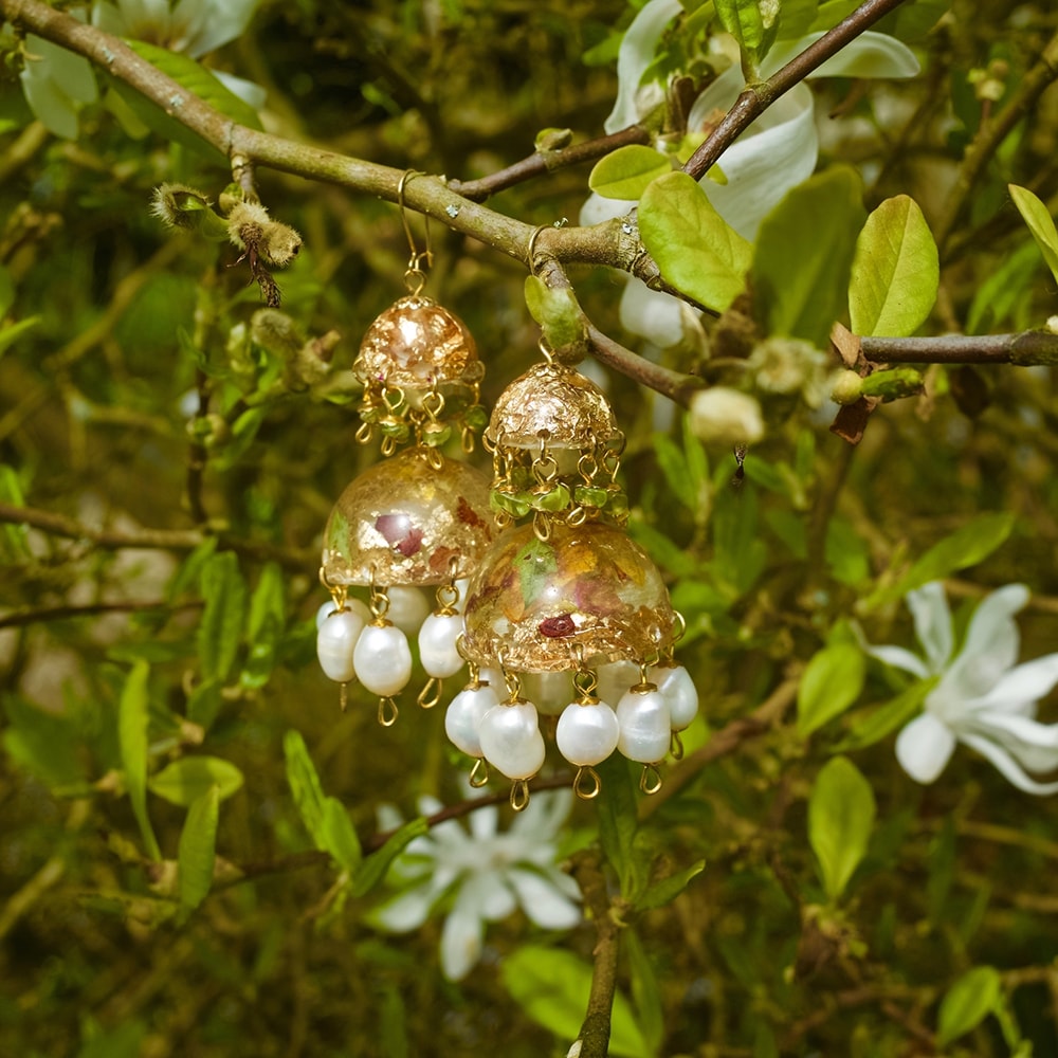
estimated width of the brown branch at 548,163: 0.3 centimetres
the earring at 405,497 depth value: 23.5 centimetres
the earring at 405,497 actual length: 8.2 centimetres
